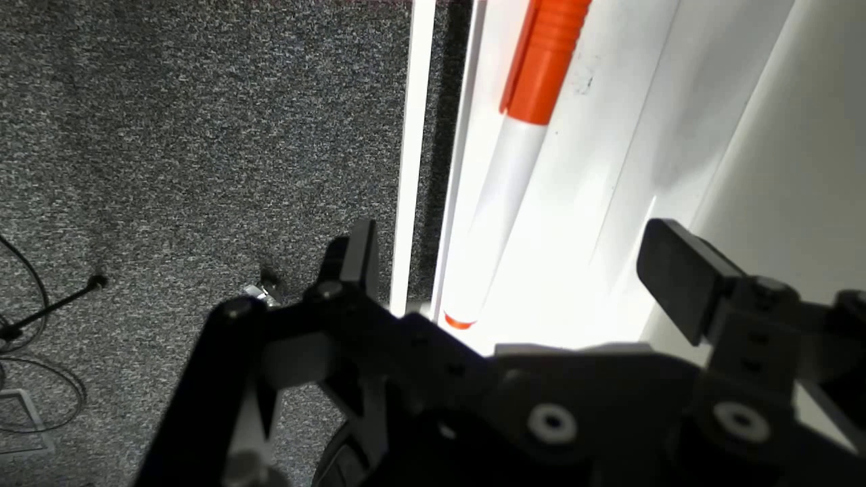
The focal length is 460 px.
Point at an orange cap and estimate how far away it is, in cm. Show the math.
Location: (524, 85)
Opposite edges: (516, 47), (568, 64)
Span in the image = √((568 - 516)² + (64 - 47)²) = 55 px
Actual span ≈ 1.8 cm
Distance = focal length × actual span / span in the image = 460 × 1.8 / 55 = 15.1 cm
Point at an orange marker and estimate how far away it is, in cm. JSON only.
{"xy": [545, 53], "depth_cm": 14.9}
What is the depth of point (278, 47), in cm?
73.3
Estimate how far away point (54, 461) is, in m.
1.093
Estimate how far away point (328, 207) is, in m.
0.889
